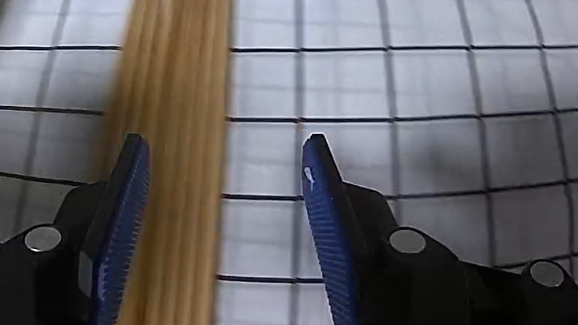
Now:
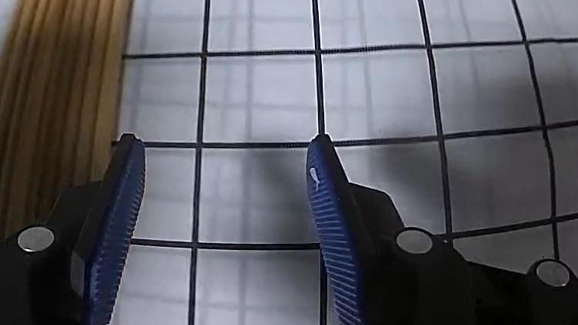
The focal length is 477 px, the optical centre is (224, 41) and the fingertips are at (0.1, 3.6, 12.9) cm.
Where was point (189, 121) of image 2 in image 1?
[286, 179]
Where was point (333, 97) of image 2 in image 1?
[405, 159]
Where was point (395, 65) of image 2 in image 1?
[453, 132]
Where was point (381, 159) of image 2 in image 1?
[441, 209]
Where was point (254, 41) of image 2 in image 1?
[341, 110]
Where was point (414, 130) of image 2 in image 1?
[467, 185]
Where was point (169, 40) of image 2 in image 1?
[265, 106]
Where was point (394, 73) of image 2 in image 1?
[453, 139]
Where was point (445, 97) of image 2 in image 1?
[492, 158]
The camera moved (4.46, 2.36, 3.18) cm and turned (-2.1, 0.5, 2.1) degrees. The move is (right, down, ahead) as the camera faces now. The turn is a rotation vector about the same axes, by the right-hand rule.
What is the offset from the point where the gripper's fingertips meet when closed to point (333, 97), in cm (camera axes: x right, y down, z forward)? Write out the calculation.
In image 1: (405, 159)
Lens distortion: too large to triangulate
Depth by eye ≈ 18.4 cm
Right of the camera = (x - centre x) × depth / focal length = (333 - 224) × 18.4 / 477 = 4.2 cm
Down from the camera = (y - centre y) × depth / focal length = (97 - 41) × 18.4 / 477 = 2.2 cm
From the fingertips = (right, down, depth) - fingertips = (4.2, 2.2, 18.4) - (0.1, 3.6, 12.9) = (4.1, -1.4, 5.5) cm
Between the fingers? no
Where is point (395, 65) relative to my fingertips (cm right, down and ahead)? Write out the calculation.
In image 1: (453, 132)
Lens distortion: too large to triangulate
Depth by eye ≈ 18.6 cm
Right of the camera ≈ 7.0 cm
Down from the camera ≈ 1.0 cm
From the fingertips = (right, down, depth) - fingertips = (7.0, 1.0, 18.6) - (0.1, 3.6, 12.9) = (6.9, -2.6, 5.7) cm
Between the fingers? no
